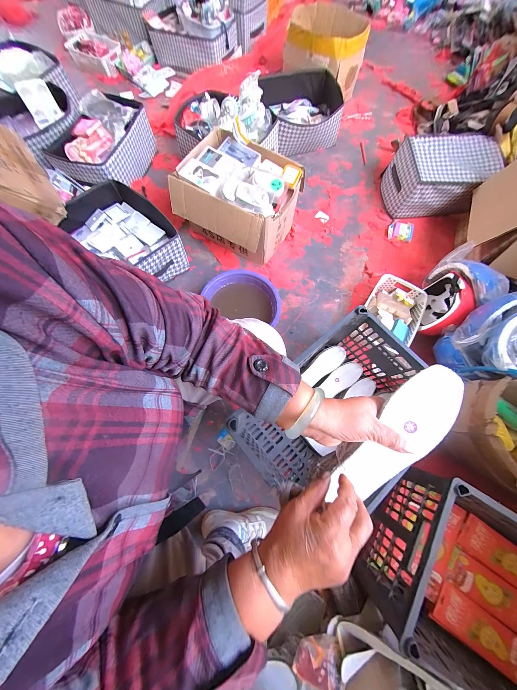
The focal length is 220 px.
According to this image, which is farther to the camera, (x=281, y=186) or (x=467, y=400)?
(x=281, y=186)

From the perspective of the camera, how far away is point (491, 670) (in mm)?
547

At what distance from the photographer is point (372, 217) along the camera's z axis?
1.071m

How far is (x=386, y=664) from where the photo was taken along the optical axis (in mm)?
471

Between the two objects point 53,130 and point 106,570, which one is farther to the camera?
point 53,130

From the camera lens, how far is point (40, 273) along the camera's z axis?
0.141m

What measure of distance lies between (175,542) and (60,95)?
197.3 centimetres

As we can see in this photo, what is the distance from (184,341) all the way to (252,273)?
0.631 m

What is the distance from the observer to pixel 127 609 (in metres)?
0.250

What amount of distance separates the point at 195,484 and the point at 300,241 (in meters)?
1.062

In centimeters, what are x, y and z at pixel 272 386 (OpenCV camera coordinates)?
(1.8, 5.1, 26.8)

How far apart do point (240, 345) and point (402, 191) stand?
1.183 meters

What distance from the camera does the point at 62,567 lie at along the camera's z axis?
0.456ft

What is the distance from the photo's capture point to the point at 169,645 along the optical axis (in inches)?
7.95

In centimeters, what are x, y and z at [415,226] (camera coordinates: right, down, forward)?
(75.2, -56.7, 105.1)

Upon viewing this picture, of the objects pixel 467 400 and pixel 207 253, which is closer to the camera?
pixel 467 400

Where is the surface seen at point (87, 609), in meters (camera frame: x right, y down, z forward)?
(-0.142, 0.220, 0.182)

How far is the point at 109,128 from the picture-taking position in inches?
41.46

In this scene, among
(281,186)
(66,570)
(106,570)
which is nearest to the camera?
(66,570)

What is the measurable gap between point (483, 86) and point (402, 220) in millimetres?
1067

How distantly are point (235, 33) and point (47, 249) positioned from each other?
202.7 centimetres

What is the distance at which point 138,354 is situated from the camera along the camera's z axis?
0.214 metres

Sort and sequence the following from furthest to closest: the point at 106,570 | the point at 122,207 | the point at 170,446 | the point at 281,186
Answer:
1. the point at 122,207
2. the point at 281,186
3. the point at 170,446
4. the point at 106,570
